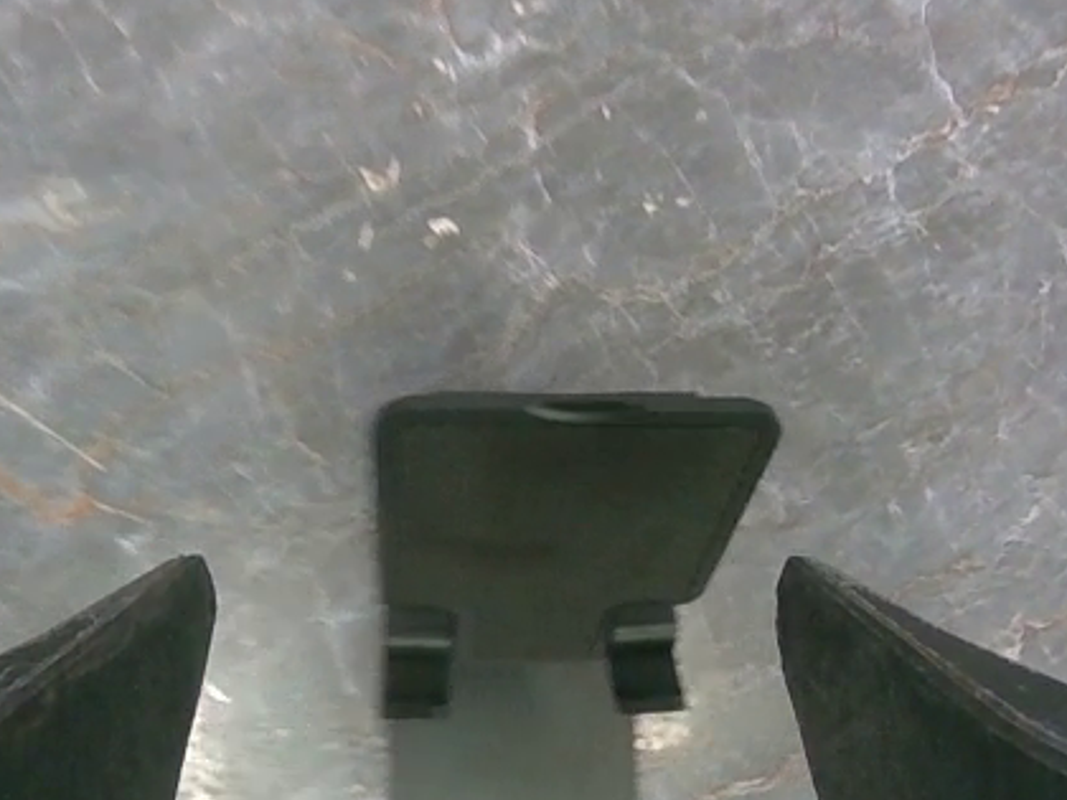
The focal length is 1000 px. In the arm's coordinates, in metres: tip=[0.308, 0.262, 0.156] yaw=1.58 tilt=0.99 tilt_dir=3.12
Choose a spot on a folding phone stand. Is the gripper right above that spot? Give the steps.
Folding phone stand: pixel (552, 524)
Going straight down, the gripper lands at: (483, 578)
Error right in the picture ≈ 0.012 m
Error up in the picture ≈ 0.010 m
Picture right, in the arm's axes = (cos(yaw), sin(yaw)) = (cos(1.58), sin(1.58)) = (-0.009, 1.000)
Picture up, in the arm's axes = (-sin(yaw), cos(yaw)) = (-1.000, -0.009)
Move = error right * picture right + error up * picture up = 0.012 * (-0.009, 1.000) + 0.010 * (-1.000, -0.009) = (-0.010, 0.012) m
Goal = tip + move = (0.308, 0.262) + (-0.010, 0.012) = (0.298, 0.274) m
Distance to move = sqrt((-0.010)^2 + 0.012^2) = 0.016 m
Lined up (within 0.02 m)? 0.016 < 0.02, so yes
